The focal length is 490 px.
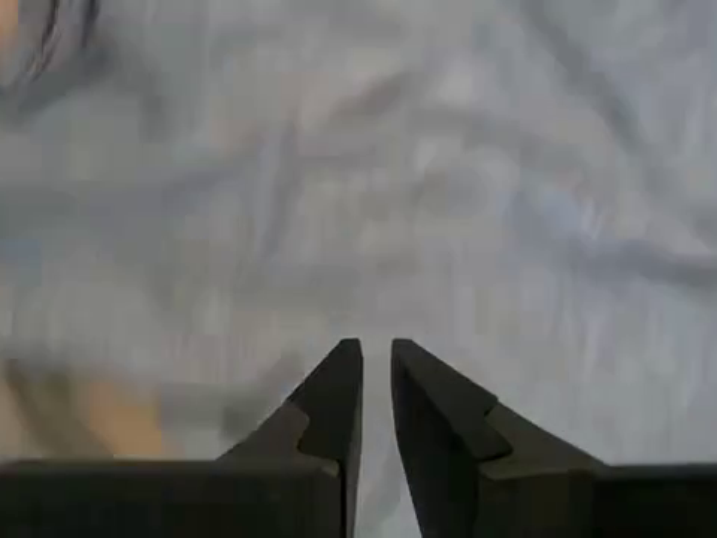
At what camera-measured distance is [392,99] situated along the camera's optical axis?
0.727 feet

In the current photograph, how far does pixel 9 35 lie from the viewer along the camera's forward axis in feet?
0.750

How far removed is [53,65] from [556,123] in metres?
0.238

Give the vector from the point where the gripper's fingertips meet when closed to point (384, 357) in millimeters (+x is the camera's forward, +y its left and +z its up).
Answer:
(93, -6, -17)

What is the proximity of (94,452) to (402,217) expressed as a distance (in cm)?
16.3

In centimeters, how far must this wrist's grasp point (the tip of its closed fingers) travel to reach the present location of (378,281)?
9.9

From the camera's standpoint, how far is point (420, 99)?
0.727 ft

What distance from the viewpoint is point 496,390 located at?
0.657 ft

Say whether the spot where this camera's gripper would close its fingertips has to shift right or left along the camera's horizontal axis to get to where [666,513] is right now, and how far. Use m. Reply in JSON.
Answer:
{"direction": "right", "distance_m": 0.019}

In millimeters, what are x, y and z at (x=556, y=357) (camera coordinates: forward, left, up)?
(203, -81, -37)

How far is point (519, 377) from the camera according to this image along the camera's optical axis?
0.201 m

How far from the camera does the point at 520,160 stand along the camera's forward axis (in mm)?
217

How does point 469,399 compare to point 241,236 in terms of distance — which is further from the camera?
point 241,236

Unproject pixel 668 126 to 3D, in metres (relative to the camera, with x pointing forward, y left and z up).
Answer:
(0.220, -0.137, 0.063)

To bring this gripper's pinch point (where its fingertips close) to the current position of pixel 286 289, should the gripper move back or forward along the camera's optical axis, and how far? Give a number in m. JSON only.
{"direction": "forward", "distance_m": 0.098}

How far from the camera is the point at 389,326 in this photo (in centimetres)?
20.5

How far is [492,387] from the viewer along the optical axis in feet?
0.658

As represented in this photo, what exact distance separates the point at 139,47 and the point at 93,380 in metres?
0.155

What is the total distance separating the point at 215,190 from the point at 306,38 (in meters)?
0.082

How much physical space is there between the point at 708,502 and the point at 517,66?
223mm

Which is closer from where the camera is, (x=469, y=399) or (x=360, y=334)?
(x=469, y=399)

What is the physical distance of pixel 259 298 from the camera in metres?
0.207

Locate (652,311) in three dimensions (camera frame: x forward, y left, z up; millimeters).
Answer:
(206, -122, -18)

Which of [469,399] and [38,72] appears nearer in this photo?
[469,399]

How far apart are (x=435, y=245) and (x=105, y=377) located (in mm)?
152
